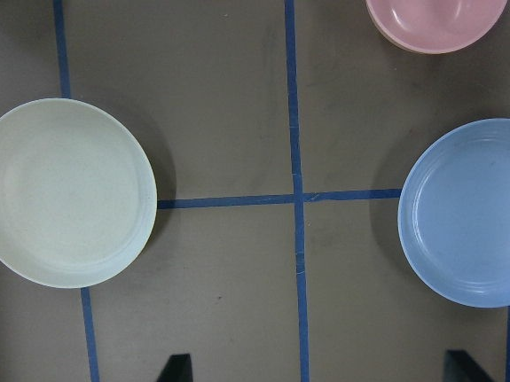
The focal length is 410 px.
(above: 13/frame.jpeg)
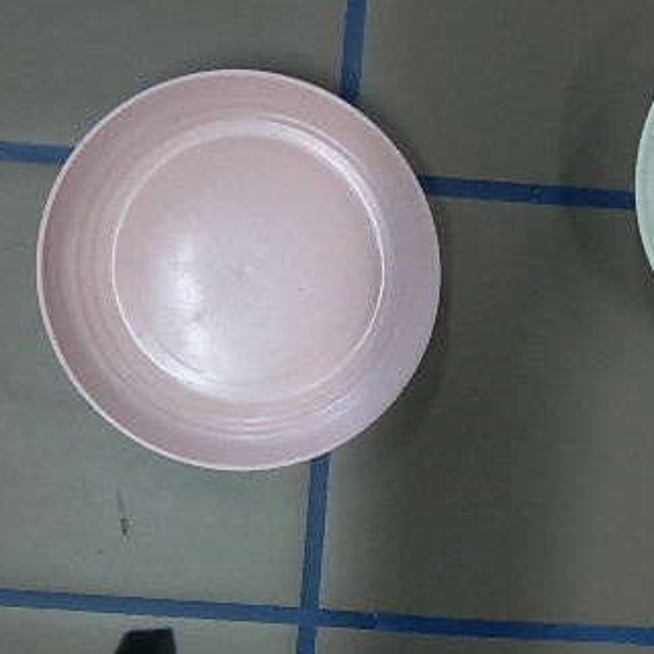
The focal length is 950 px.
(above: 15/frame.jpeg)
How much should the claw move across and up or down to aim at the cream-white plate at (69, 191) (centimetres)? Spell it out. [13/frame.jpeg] left twenty-five centimetres, then up five centimetres
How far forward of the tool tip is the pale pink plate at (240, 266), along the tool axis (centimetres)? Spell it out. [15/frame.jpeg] thirty-four centimetres
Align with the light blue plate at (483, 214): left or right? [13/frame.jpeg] right
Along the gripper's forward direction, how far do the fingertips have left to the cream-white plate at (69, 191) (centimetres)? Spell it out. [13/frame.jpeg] thirty centimetres
